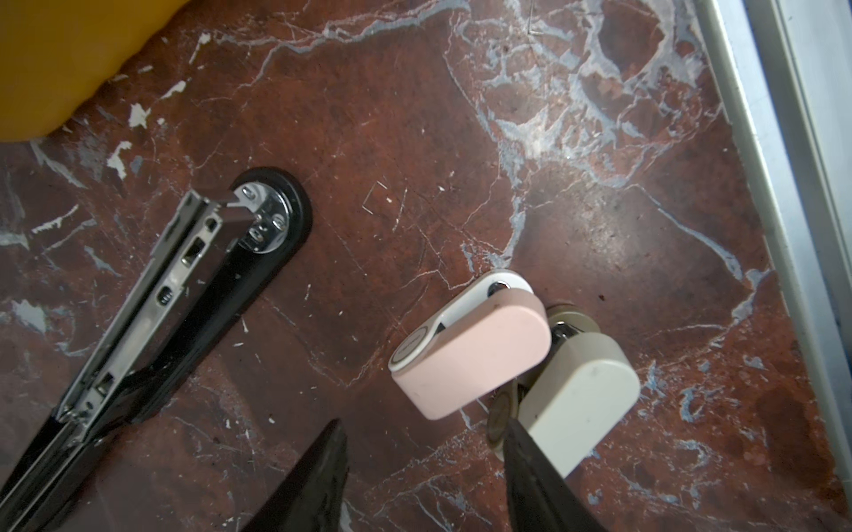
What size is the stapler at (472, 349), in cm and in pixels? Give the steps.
True span ≈ 5.8 cm
Opposite edges: (411, 400), (537, 297)
Apparent span = √((537 − 411)² + (400 − 297)²) = 163 px
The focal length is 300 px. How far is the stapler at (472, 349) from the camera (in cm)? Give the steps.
Distance = focal length × true span / apparent span = 300 × 5.8 / 163 = 10.7 cm
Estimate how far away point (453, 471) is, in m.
0.154
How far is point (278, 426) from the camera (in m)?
0.160
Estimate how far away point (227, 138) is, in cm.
13.4
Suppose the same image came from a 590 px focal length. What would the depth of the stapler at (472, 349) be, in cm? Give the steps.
Distance = focal length × true span / apparent span = 590 × 5.8 / 163 = 21.0 cm
